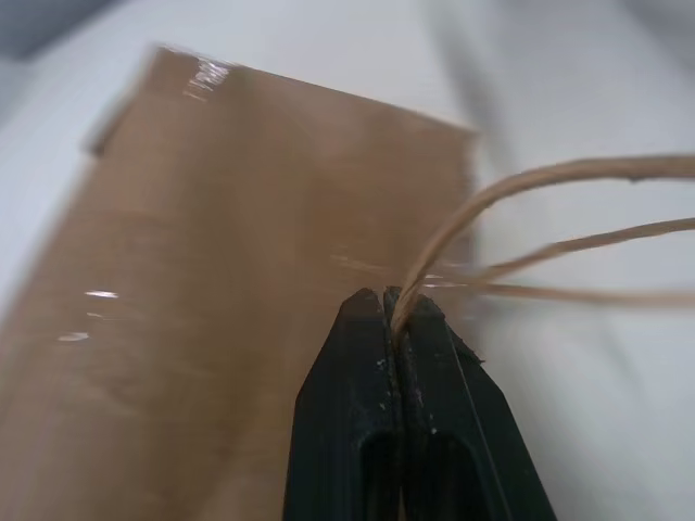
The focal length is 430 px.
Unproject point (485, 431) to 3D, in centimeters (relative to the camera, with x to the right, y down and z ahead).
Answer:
(1.9, 2.3, 5.9)

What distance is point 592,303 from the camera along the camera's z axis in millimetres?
148

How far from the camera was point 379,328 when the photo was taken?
73 millimetres

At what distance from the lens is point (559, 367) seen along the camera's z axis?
0.14 m

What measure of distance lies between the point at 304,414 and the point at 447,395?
0.02m

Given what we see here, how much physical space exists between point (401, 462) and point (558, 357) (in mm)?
108

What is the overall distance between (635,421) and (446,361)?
101mm

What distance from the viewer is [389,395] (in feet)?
0.20

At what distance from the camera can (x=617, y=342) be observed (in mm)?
141

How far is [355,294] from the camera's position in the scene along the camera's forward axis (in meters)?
0.08

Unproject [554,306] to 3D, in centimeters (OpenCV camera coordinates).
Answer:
(7.4, 1.6, 15.2)

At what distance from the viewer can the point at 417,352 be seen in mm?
70

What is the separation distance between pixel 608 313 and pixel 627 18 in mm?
156

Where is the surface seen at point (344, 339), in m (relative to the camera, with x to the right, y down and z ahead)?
(0.000, 0.013, 0.071)

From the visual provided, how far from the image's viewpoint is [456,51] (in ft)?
0.81

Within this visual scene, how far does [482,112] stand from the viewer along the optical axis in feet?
0.71
